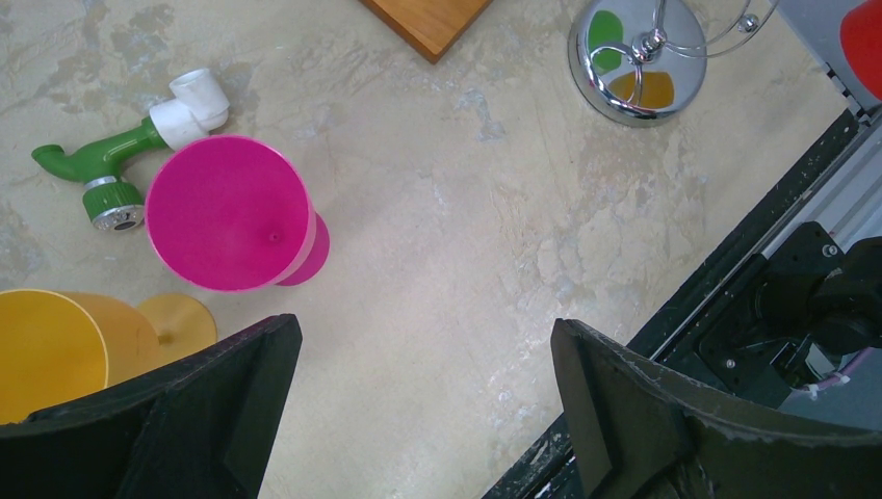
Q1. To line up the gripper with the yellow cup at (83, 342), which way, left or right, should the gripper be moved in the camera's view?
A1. left

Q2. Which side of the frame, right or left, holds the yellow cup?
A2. left

